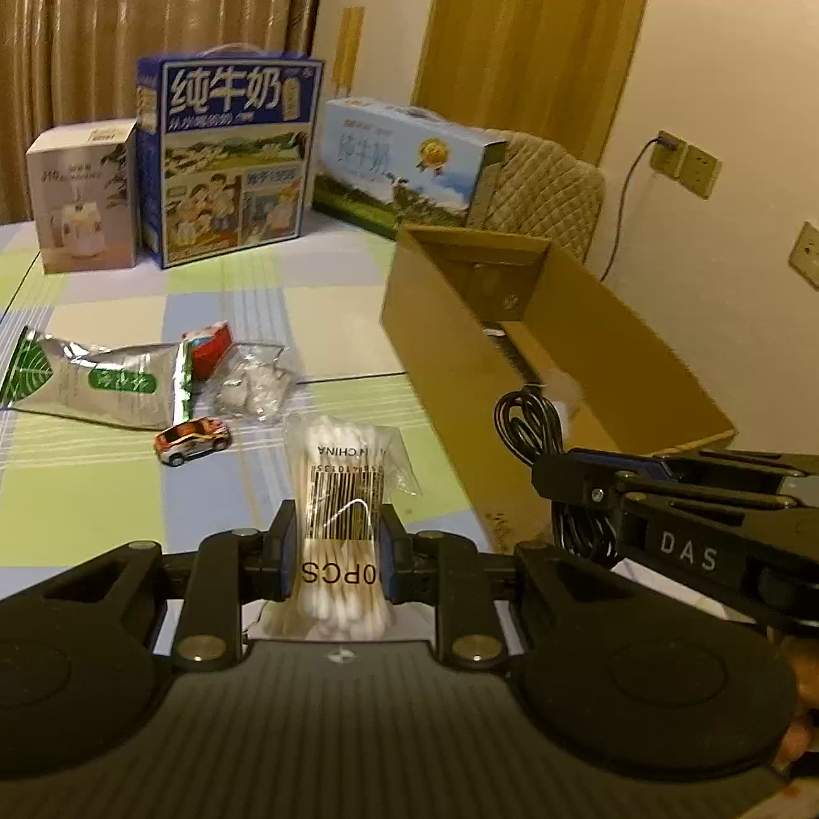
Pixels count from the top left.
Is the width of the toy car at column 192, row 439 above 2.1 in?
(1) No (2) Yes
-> (1)
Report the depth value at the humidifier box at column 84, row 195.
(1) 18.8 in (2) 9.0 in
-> (1)
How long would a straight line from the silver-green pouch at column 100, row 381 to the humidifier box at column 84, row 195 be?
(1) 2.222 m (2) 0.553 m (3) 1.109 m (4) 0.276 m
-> (4)
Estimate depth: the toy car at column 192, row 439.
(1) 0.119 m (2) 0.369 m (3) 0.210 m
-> (2)
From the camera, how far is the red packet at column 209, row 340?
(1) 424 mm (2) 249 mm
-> (1)
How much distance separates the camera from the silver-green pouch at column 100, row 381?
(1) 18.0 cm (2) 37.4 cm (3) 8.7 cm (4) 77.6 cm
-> (2)
